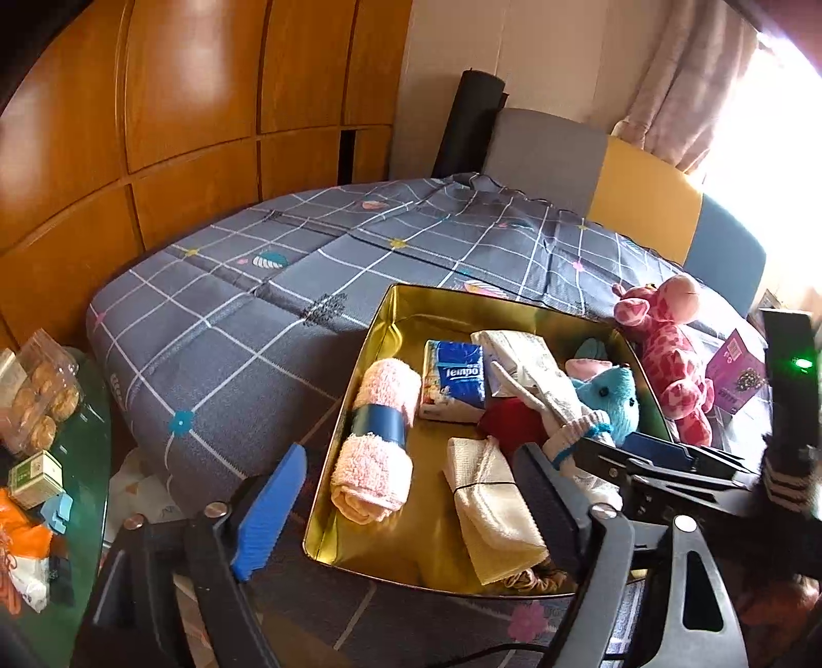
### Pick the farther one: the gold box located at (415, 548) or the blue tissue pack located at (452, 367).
the blue tissue pack

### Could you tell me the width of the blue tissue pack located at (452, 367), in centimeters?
5.2cm

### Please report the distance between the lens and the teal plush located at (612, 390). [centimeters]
22.3cm

